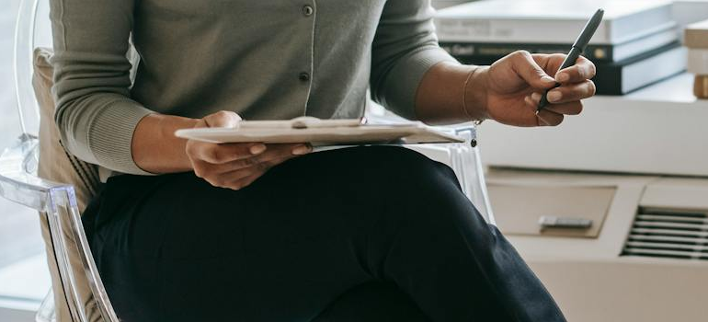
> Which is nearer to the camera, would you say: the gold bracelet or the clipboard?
the clipboard
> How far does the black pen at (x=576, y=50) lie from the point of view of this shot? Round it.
1.8 meters
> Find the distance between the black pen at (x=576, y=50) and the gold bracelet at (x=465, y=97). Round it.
0.2 meters
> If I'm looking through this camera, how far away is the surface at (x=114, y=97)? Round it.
1.8 meters
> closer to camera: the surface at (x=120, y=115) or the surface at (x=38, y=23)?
the surface at (x=120, y=115)
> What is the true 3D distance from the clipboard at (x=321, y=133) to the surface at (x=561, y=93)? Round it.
0.3 meters
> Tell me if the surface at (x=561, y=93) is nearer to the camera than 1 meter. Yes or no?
no
